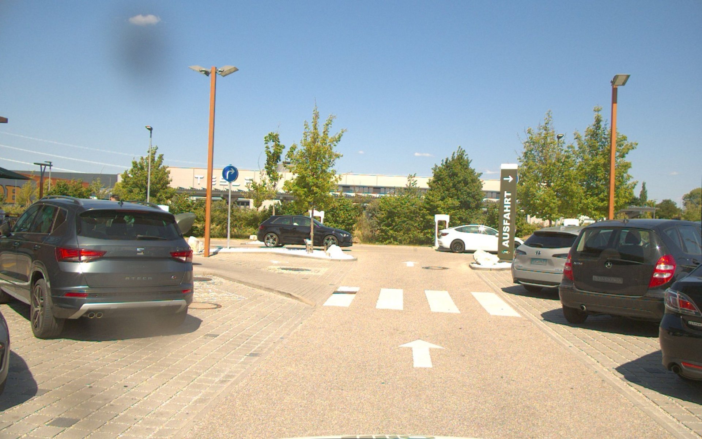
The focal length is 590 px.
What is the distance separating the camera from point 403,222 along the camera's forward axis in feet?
115

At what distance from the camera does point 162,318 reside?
794 cm

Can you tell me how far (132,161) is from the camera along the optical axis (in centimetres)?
4018

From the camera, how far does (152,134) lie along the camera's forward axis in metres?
34.3

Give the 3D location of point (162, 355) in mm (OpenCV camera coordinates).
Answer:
(-2139, 1462, 6515)

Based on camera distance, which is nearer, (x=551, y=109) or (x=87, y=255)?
(x=87, y=255)

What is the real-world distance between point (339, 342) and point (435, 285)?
671 centimetres

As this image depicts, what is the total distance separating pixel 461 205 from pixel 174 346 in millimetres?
31683

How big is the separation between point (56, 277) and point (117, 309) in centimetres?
73

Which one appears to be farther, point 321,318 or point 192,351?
point 321,318

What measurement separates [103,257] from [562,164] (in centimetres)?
1658

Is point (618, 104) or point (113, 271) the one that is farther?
point (618, 104)

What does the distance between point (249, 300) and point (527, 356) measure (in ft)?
19.0

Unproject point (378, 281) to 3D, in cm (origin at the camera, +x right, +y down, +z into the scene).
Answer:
(54, 154, 1463)

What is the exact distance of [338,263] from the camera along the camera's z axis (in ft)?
60.8

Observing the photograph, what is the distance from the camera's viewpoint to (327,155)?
839 inches

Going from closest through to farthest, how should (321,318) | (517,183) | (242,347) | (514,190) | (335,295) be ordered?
1. (242,347)
2. (321,318)
3. (335,295)
4. (514,190)
5. (517,183)

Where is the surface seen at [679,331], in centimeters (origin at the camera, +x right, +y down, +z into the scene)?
(286, 97, 522)

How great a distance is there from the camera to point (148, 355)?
21.1ft

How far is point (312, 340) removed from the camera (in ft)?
24.8

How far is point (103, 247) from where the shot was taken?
22.0ft

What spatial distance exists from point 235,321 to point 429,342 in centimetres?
307

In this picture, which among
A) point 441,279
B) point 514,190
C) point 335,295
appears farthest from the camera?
point 514,190
